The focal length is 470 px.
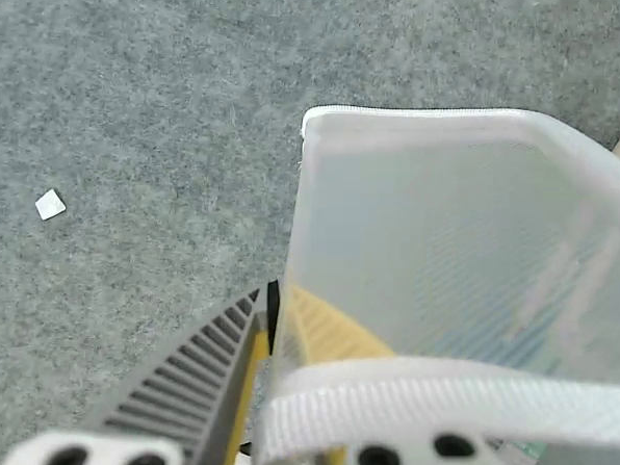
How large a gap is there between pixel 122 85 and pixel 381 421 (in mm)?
234

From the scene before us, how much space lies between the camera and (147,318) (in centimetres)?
26.2

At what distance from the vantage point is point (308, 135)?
9.41 inches

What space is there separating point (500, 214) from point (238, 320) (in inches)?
5.53

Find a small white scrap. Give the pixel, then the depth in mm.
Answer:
(50,205), 251 mm

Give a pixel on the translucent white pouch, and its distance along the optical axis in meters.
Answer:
[445,238], 0.196 meters

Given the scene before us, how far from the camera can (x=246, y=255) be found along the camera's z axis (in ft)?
0.860

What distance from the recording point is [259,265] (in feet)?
0.865

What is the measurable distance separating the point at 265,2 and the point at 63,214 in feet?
0.510

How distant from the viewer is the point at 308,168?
0.724 ft

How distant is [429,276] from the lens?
0.194 m

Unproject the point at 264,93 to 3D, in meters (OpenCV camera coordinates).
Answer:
(-0.024, -0.075, 0.252)

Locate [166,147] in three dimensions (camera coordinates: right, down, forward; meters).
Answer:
(-0.077, -0.046, 0.252)

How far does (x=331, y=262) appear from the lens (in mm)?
195

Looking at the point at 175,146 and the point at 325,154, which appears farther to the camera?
the point at 175,146

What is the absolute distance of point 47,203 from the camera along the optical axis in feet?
0.823

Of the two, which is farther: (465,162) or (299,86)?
(299,86)

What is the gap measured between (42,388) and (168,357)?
0.758 feet

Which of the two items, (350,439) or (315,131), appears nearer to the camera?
(350,439)
